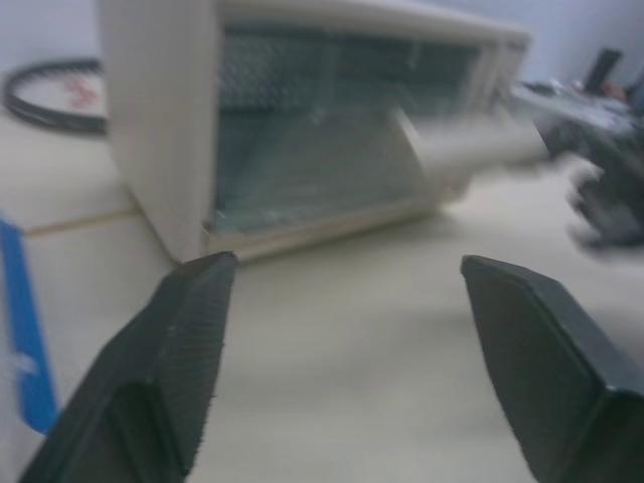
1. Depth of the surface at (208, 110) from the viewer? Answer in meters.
0.201 m from the camera.
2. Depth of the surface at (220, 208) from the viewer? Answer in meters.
It's roughly 0.259 m from the lens.
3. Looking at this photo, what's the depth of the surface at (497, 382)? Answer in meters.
Somewhere near 0.084 m.
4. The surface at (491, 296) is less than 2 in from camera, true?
nope
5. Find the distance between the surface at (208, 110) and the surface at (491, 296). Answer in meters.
Roughly 0.168 m.
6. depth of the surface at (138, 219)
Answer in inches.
That's 12.4 in.
